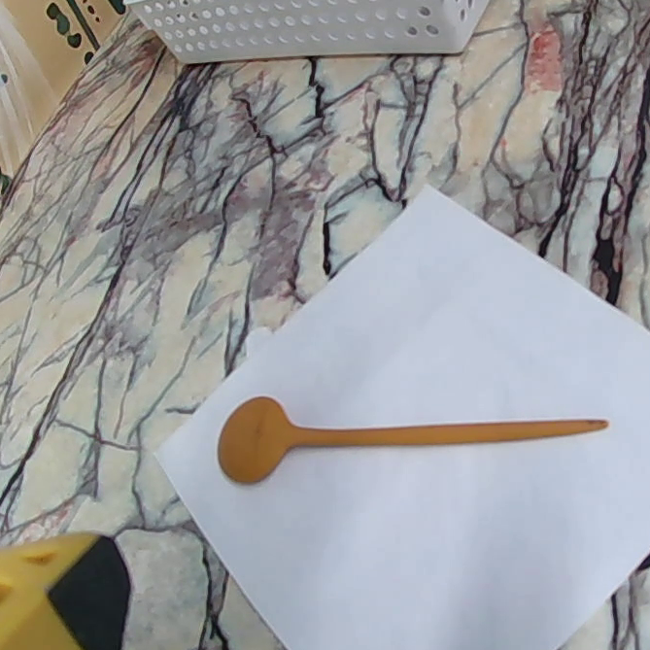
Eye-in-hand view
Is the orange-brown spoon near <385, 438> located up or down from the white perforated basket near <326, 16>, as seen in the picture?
down

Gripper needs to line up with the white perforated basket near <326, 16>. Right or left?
left

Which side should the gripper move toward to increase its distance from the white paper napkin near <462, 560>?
left

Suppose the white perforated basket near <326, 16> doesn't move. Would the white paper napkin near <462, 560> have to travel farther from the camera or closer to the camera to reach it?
farther

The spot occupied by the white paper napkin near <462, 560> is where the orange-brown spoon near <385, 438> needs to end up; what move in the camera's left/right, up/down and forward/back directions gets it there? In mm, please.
30 to the right; 40 down; 38 back

